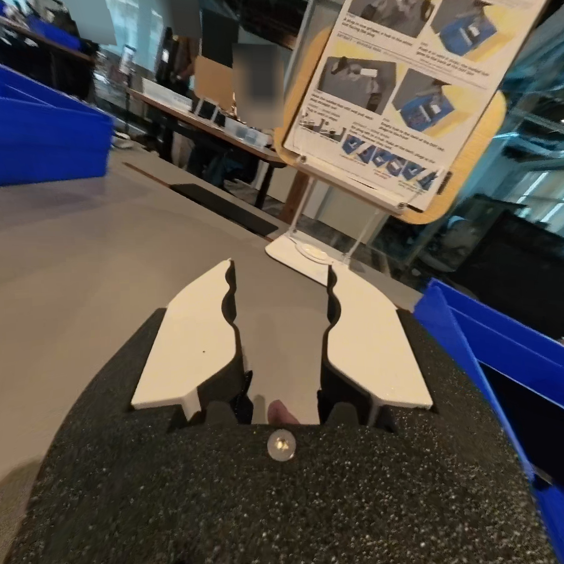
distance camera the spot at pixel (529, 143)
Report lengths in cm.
Seen from the camera, the spot at pixel (529, 143) lies at a depth of 380.8 centimeters.
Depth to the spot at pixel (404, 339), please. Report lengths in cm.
From the lens, the spot at pixel (404, 339) is about 7.7 centimeters away.
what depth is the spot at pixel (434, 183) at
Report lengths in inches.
The estimated depth of the spot at pixel (434, 183) from the camera is 16.2 inches.
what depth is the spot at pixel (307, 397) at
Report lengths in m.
Along the camera's viewing axis, the spot at pixel (307, 397) is 0.222 meters out.
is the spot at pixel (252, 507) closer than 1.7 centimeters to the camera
No.
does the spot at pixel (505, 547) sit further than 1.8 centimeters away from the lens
Yes.
